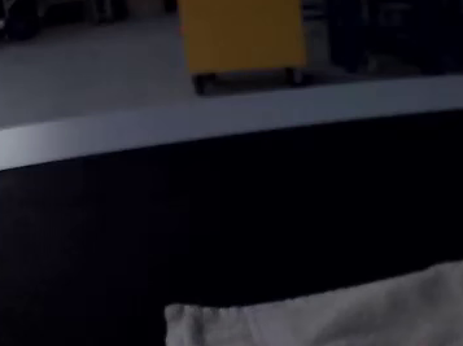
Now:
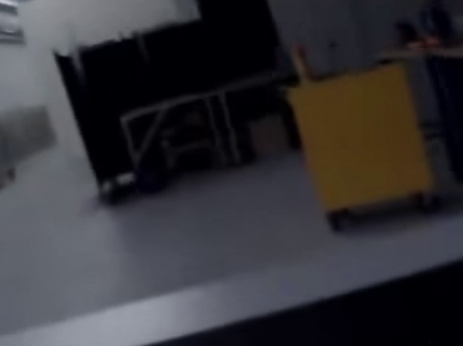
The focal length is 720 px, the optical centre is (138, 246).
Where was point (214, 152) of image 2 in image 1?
[88, 6]
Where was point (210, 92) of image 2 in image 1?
out of view
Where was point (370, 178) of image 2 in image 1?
[242, 47]
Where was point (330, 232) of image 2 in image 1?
[193, 94]
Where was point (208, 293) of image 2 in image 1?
[60, 127]
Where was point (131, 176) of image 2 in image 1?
[1, 23]
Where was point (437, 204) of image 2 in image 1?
[310, 82]
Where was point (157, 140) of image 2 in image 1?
out of view
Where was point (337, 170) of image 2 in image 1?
[210, 35]
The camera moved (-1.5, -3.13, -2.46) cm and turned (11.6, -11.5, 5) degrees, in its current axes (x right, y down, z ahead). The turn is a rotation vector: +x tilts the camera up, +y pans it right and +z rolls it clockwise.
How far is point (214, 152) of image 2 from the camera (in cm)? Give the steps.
Same point in image 1: (88, 6)
Lens distortion: too large to triangulate
Depth ≈ 649.8 cm
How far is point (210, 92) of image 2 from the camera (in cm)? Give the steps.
Same point in image 1: out of view, so can't triangulate
Depth ≈ 635.1 cm
